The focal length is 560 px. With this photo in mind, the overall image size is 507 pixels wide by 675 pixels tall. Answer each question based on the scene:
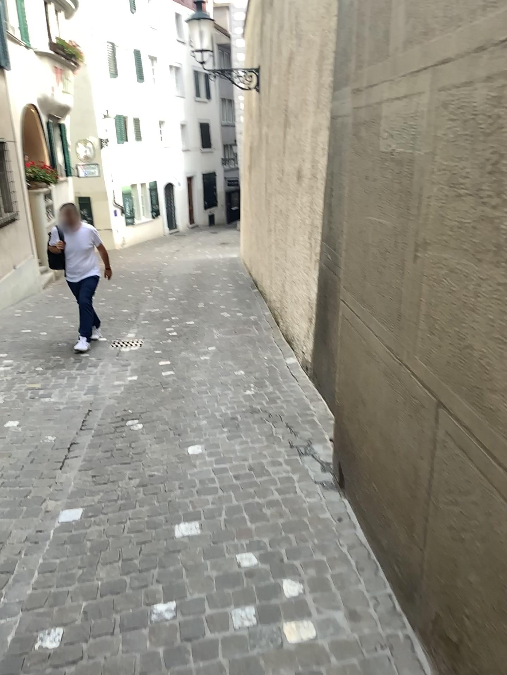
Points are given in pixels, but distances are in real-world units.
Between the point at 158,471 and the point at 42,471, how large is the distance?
70 cm

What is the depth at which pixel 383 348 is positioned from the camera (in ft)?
6.79

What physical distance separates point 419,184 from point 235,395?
284cm

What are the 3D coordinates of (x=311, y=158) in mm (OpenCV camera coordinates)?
(448, -1304, 4246)

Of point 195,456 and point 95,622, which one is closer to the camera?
point 95,622

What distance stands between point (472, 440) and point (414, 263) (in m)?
0.59

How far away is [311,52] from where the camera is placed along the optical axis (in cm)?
419

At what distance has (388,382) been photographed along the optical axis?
2.03 m

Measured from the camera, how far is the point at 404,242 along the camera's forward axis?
1808 mm

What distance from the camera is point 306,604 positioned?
2029 millimetres

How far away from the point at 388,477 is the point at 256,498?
2.94ft

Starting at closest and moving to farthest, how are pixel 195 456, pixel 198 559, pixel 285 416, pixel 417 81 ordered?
pixel 417 81
pixel 198 559
pixel 195 456
pixel 285 416

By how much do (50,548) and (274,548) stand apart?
1001 mm

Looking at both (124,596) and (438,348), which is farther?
(124,596)

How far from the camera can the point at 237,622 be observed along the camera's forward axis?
1960 millimetres

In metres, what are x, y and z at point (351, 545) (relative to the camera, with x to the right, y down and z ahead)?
(0.41, 0.90, 2.33)

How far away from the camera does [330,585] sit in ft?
6.93

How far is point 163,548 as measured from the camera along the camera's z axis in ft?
7.95

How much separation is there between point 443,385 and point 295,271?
11.1 ft

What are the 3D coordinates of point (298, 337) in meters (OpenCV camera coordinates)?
(0.40, 0.06, 4.86)

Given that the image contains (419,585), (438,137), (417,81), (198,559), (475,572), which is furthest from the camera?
(198,559)

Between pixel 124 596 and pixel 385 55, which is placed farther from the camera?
pixel 124 596

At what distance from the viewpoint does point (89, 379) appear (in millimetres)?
4941
